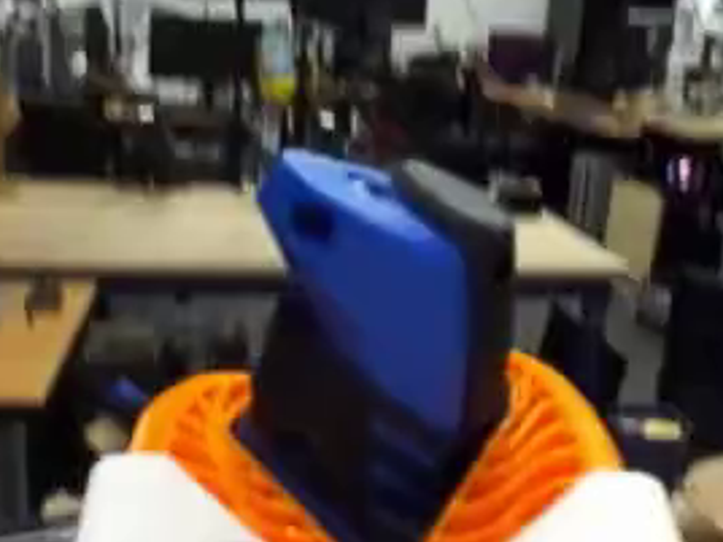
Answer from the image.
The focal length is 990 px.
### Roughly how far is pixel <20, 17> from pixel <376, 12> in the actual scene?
210 centimetres.

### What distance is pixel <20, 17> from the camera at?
581 centimetres.

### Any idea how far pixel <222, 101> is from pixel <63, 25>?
126 centimetres.

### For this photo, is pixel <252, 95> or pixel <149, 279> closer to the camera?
Pixel <149, 279>.

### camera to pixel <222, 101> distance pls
503 centimetres.

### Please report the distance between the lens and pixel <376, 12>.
610 centimetres.

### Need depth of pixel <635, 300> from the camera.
465 centimetres.

